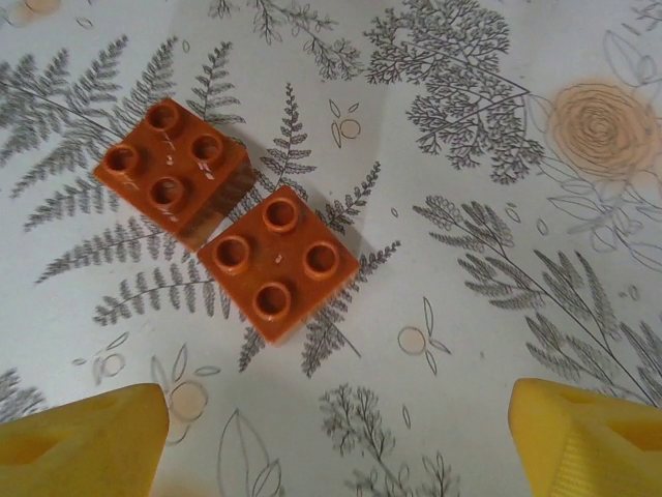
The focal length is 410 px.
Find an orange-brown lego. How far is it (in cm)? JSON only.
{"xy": [180, 171], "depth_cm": 11.2}
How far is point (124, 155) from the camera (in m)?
0.11
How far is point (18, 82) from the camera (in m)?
0.14
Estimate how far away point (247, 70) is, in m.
0.14
